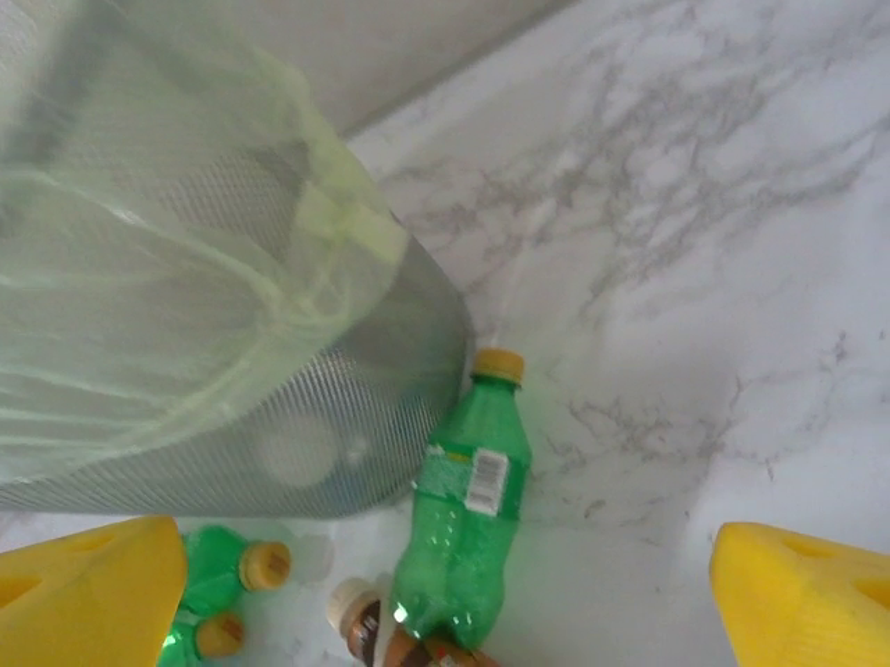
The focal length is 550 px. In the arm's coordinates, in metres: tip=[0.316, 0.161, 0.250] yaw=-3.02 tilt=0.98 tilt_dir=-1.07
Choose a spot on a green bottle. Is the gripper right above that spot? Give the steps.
Green bottle: at (466, 507)
Where the gripper would land: (674, 585)
Offset right in the image ~ -0.087 m
Offset up in the image ~ 0.036 m
Image right, in the arm's axes = (cos(yaw), sin(yaw)) = (cos(-3.02), sin(-3.02)) = (-0.993, -0.121)
Image up, in the arm's axes = (-sin(yaw), cos(yaw)) = (0.121, -0.993)
Move = offset right * image right + offset up * image up = -0.087 * (-0.993, -0.121) + 0.036 * (0.121, -0.993) = (0.091, -0.025) m
New position = tip + move = (0.316, 0.161) + (0.091, -0.025) = (0.407, 0.136) m
Distance to move = sqrt(0.091**2 + (-0.025)**2) = 0.094 m
Lined up (within 0.02 m)? 0.094 >= 0.02, so no
